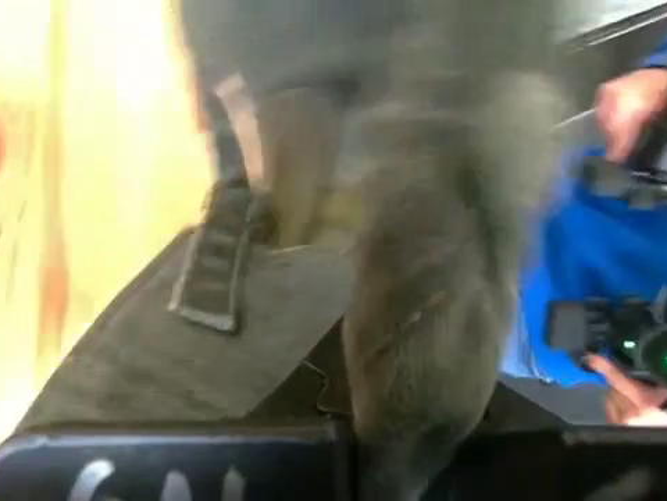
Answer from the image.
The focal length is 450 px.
<question>How far off is pixel (39, 60) from whoever took this picture? Round it. Answer in a sentence.</question>
<answer>It's 8 in away.</answer>
<question>Estimate depth: pixel (499, 447). Round it. Tell me briefly.</question>
<answer>Looks like 2 in.</answer>
<question>Quick one: depth of pixel (7, 156)? Round it. Tell me briefly.</question>
<answer>Roughly 7 in from the viewpoint.</answer>
<question>Tell me the distance from the viewpoint to pixel (71, 319). Round it. Tell me briefly.</question>
<answer>Depth: 7 in.</answer>
